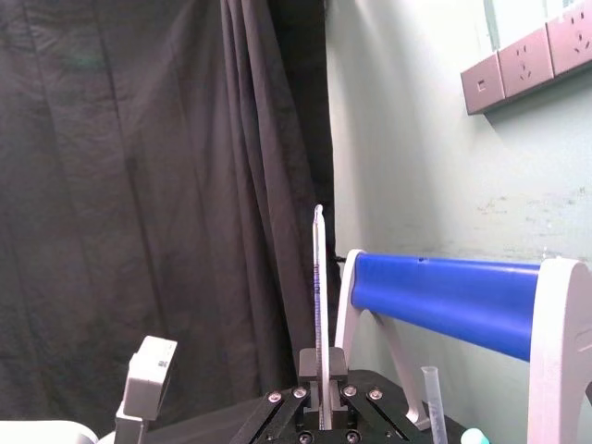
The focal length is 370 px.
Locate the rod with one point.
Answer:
(319, 296)

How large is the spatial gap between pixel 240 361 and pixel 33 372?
0.606 m

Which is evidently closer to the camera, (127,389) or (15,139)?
(127,389)

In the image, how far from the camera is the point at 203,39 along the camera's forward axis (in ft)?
3.724

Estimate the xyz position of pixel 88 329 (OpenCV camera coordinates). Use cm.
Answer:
(-63.5, 30.6, 108.5)

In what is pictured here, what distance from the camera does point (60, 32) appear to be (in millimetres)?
1070

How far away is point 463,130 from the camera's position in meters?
0.776

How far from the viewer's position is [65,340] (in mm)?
1076

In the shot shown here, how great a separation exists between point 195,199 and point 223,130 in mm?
228

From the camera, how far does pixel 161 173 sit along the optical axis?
1.112 metres

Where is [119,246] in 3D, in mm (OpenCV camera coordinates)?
(-544, 56, 1097)

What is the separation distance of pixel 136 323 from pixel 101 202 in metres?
0.382

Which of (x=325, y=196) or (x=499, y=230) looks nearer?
(x=499, y=230)

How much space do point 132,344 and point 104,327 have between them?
0.096 m

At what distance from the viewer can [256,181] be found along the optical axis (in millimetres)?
947

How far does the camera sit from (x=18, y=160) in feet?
3.466

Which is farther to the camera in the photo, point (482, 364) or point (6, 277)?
point (6, 277)

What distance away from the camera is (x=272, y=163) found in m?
0.882
